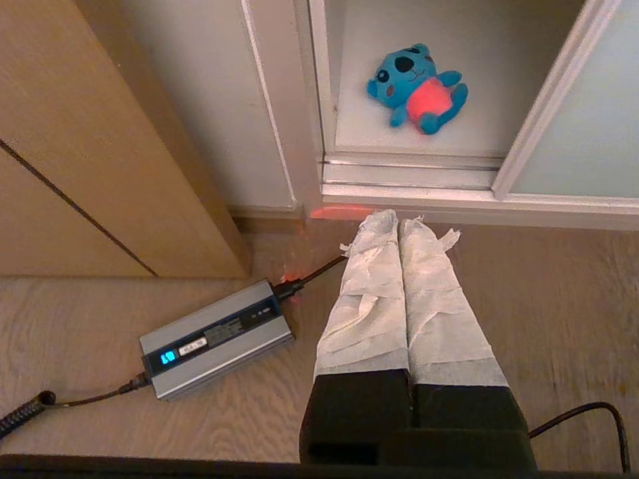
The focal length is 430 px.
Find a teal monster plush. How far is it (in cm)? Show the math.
Location: (423, 95)
Endpoints: (381, 64), (450, 119)
Apparent size = √((450 - 381)² + (119 - 64)²) = 88 px
Actual size ≈ 16.3 cm
Distance from the camera = focal length · actual size / apparent size = 430 · 16.3 / 88 = 79.6 cm
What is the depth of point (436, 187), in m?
0.775
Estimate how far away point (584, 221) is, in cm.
79.8
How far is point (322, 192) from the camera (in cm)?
77.3
